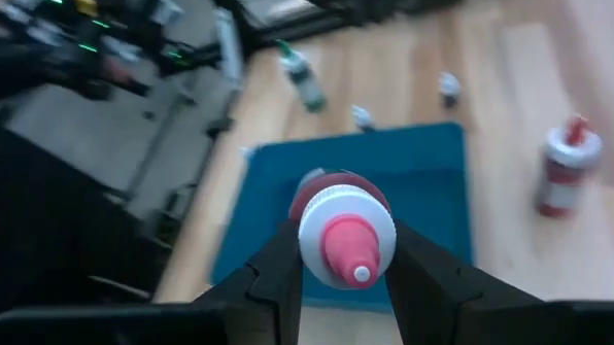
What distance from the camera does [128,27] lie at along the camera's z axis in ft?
2.403

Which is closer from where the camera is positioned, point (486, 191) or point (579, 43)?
point (486, 191)

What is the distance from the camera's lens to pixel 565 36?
1.395 ft

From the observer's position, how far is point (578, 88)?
37.8 cm

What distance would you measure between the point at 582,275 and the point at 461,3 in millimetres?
455

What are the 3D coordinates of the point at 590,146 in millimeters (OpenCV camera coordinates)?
(207, -19, 240)

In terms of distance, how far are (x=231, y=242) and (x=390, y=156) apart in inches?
8.22

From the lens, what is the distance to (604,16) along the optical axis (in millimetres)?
419

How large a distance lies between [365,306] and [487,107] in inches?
11.14

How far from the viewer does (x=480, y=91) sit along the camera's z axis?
431mm

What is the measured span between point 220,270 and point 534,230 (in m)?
0.316

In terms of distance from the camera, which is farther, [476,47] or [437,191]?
[476,47]

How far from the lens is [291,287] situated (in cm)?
7.3

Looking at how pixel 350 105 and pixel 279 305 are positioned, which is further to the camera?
pixel 350 105

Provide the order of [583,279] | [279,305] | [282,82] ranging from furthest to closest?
1. [282,82]
2. [583,279]
3. [279,305]

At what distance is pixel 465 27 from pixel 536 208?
323mm

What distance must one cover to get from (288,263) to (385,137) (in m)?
0.316

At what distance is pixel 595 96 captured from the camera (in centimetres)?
36.3

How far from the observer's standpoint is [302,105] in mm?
560

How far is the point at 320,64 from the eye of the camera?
1.999 feet

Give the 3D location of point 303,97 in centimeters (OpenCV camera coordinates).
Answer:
(-0.5, -11.4, 51.1)

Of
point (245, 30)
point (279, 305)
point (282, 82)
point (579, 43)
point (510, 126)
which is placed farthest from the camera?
point (245, 30)

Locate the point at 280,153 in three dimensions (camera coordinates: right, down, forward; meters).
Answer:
(-0.033, -0.024, 0.431)
